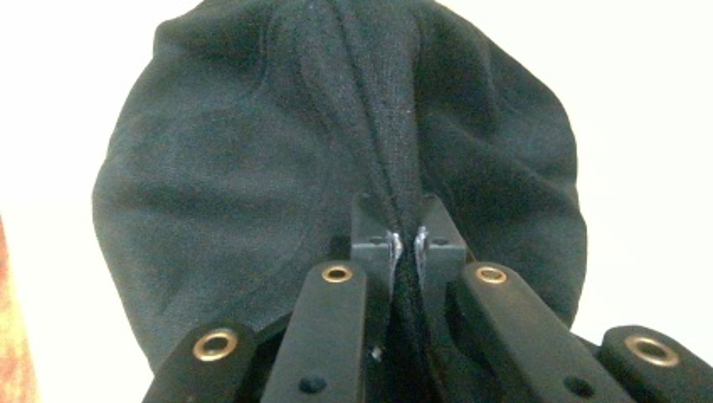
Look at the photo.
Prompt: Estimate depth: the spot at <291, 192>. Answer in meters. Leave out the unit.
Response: 0.16

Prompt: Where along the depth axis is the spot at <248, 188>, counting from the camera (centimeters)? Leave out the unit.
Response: 16

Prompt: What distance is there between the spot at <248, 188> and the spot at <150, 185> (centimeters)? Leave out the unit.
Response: 4

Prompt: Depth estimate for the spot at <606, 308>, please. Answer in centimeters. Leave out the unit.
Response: 23

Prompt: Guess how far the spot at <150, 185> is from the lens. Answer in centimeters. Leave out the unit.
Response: 16

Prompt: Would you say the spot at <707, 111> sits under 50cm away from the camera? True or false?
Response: True.

